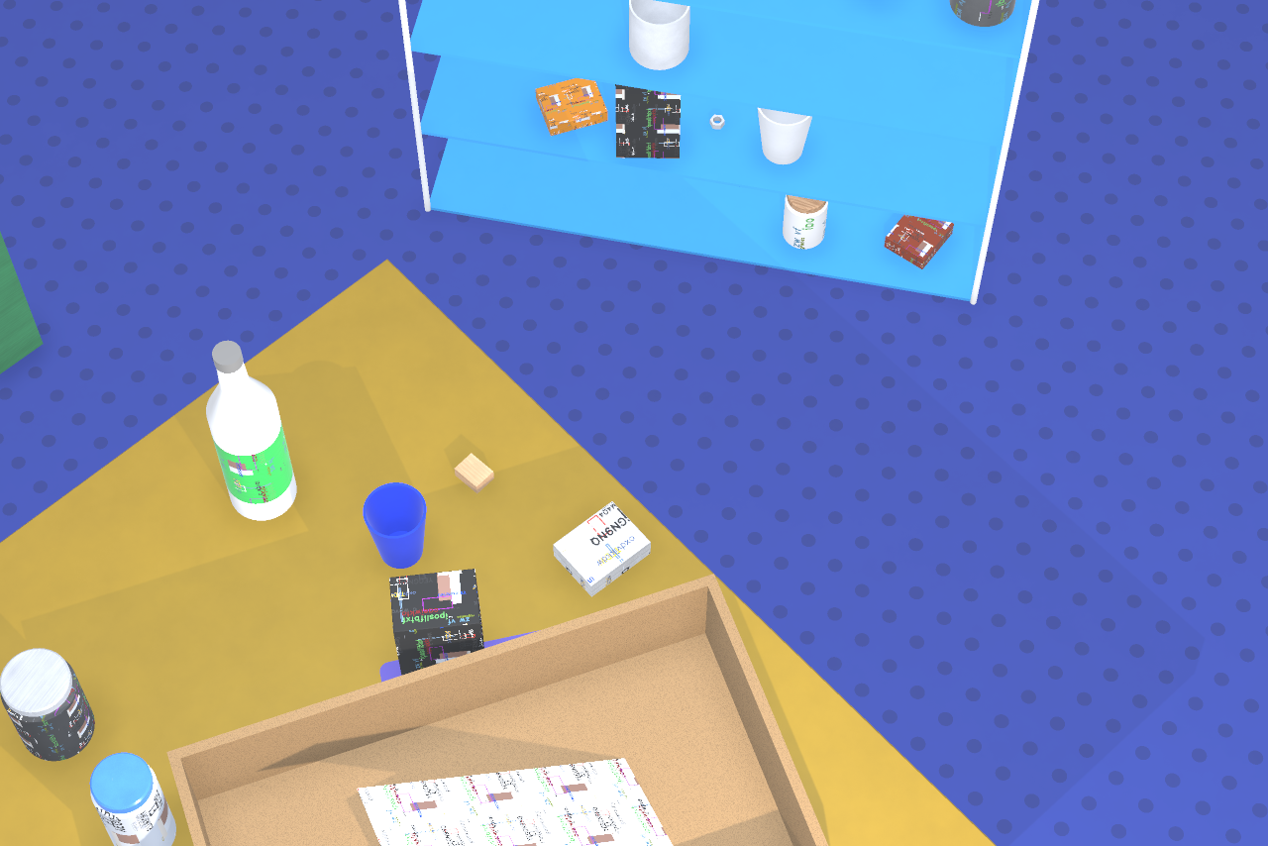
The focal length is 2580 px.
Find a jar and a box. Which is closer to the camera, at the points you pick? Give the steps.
Jar: at (131, 802), depth ≈ 258.6 cm
Box: at (601, 549), depth ≈ 286.4 cm
Comparison: 258.6 < 286.4
Closer to the camera: jar
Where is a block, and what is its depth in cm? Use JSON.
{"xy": [474, 473], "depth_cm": 292.7}
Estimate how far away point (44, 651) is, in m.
2.692
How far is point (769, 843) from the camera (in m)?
2.719
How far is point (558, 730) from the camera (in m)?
2.784
